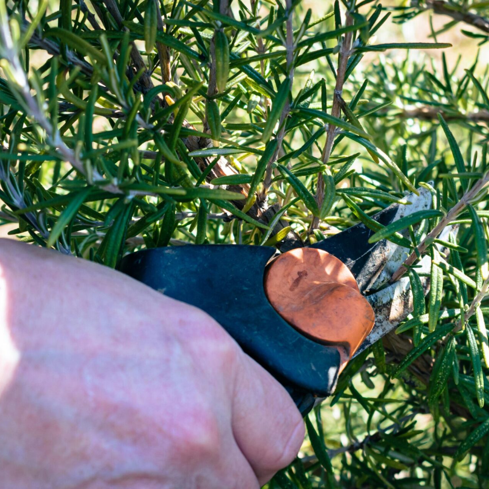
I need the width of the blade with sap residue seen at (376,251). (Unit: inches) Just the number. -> 0.8
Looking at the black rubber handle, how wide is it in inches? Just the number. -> 1.1
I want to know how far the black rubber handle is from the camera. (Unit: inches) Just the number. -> 9.9
